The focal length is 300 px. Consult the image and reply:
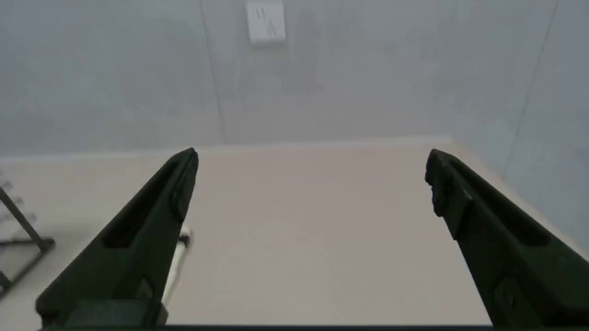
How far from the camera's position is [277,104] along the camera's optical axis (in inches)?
30.48

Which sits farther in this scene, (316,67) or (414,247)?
(316,67)

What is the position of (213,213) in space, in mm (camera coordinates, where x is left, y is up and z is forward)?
(137, -84, 525)

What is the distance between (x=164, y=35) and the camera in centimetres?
69.4

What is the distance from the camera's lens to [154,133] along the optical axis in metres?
0.837

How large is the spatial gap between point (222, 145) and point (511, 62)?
717 millimetres

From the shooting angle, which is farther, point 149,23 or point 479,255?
point 149,23

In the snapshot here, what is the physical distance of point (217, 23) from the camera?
2.211 ft

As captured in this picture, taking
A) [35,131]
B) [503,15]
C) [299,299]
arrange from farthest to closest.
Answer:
[35,131] → [503,15] → [299,299]

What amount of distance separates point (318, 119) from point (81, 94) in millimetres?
625

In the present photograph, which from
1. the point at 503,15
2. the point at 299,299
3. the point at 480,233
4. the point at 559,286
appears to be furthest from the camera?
the point at 503,15

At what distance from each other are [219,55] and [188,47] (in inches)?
2.92

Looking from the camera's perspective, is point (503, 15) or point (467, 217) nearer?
point (467, 217)

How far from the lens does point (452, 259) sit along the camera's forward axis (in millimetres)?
417

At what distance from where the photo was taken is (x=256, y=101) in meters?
0.772

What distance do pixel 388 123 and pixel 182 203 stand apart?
75.1 centimetres

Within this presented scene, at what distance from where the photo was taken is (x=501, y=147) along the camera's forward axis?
0.812 meters

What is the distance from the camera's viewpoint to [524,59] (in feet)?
2.254

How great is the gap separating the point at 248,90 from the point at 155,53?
0.774ft

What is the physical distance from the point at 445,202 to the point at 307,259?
346mm

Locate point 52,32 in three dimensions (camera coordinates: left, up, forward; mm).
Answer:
(562, 314, 707)

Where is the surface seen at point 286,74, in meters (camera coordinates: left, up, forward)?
(0.013, 0.222, 0.729)

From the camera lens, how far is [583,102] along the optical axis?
73.8 centimetres
